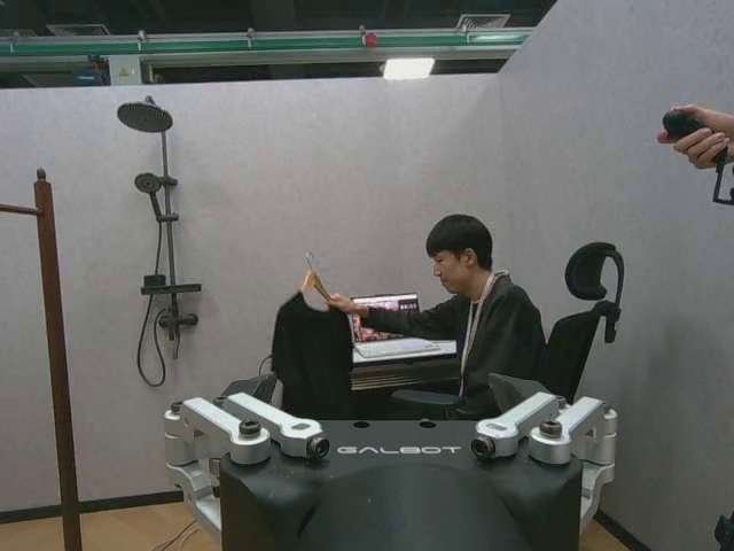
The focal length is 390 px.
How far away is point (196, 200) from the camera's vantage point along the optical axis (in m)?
1.915

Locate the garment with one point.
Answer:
[311, 357]

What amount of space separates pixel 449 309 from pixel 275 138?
3.960ft

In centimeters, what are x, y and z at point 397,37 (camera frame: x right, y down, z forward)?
(28.3, -205.3, 339.0)

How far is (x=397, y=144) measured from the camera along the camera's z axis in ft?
6.667

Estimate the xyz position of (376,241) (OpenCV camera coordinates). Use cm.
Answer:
(6.1, -16.6, 200.3)

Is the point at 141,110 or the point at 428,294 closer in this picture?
the point at 141,110

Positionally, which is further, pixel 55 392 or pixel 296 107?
pixel 296 107

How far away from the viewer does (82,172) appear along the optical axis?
6.114 ft

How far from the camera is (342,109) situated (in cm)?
200.2

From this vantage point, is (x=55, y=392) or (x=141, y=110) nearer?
(x=55, y=392)

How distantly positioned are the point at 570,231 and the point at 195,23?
337.8cm

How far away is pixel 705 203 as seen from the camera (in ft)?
3.337

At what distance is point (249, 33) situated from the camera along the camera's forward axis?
10.481 ft

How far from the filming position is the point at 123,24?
10.597 feet

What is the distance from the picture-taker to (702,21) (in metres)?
1.001

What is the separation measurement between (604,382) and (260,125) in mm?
1880

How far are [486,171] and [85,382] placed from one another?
224.4cm
